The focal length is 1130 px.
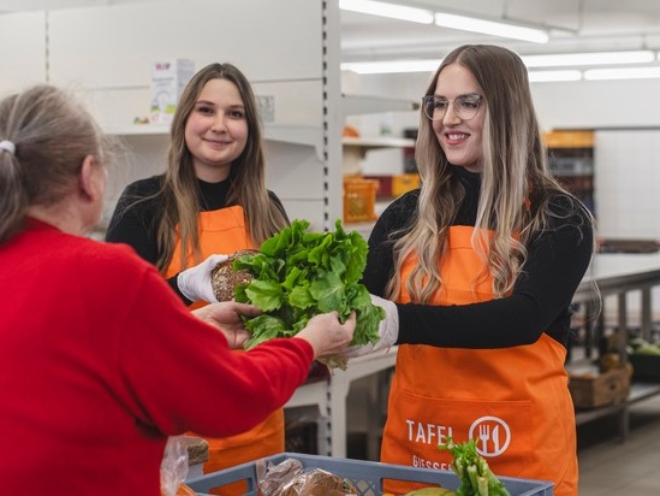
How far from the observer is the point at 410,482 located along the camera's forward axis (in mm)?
2155

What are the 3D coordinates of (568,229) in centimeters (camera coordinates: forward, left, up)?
(238, -50, 4)

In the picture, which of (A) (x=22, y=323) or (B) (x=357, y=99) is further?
(B) (x=357, y=99)

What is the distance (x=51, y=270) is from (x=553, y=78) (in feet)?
40.8

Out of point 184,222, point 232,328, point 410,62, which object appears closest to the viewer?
point 232,328

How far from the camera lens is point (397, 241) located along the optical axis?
2.57 m

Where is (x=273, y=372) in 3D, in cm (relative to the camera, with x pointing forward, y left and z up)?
(165, 8, -18)

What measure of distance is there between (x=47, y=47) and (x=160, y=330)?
13.6 ft

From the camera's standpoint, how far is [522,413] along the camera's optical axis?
7.88 feet

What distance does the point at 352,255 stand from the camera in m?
2.10

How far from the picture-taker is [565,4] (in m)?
13.5

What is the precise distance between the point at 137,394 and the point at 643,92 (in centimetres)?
1518

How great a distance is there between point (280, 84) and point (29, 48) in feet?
4.60

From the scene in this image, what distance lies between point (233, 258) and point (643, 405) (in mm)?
7110

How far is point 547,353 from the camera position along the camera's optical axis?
2.45 m

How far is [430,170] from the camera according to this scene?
259 cm

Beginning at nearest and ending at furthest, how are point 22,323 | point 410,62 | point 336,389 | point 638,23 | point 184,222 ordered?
point 22,323
point 184,222
point 336,389
point 410,62
point 638,23

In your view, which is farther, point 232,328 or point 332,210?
point 332,210

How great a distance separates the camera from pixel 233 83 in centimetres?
316

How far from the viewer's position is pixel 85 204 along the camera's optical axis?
1.56 m

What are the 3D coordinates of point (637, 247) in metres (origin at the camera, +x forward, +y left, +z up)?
(13.11, -3.57, 0.01)

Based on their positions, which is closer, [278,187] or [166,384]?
[166,384]

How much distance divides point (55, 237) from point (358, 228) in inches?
148
